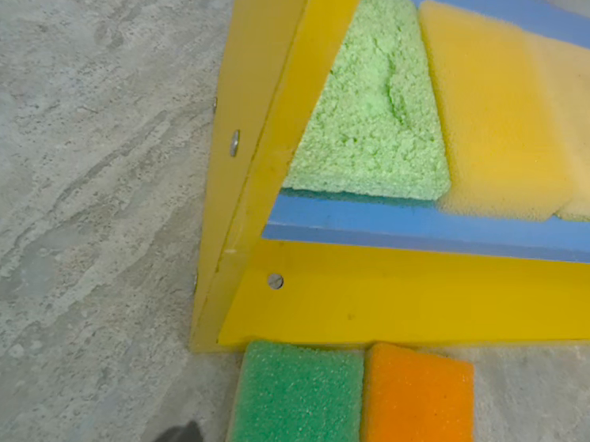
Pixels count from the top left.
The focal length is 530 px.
**Question:** Let me check the distance from the spot at pixel [151, 252] to the spot at pixel [363, 9]. (in cm)
**Answer:** About 18.7cm apart.

**Question:** Between the spot at pixel [363, 9] and the spot at pixel [151, 252], which is further from where the shot was taken?
**Answer:** Probably the spot at pixel [151, 252].

**Question:** What is the true 3D distance from the spot at pixel [193, 288] to the spot at pixel [332, 268], in cm?
**Answer:** They're about 8.2cm apart.

**Question:** Tell me the distance from the viewpoint to the spot at pixel [462, 433]. (in cm)
**Answer:** It's 32.4cm away.

**Question:** How far off is the spot at pixel [193, 288] from whoever took this picture, in cm?
**Answer:** Estimated at 35.3cm.

**Question:** depth of the spot at pixel [123, 103] relative to the spot at pixel [221, 383], how much more
(in cm)
**Answer:** 6.9cm.

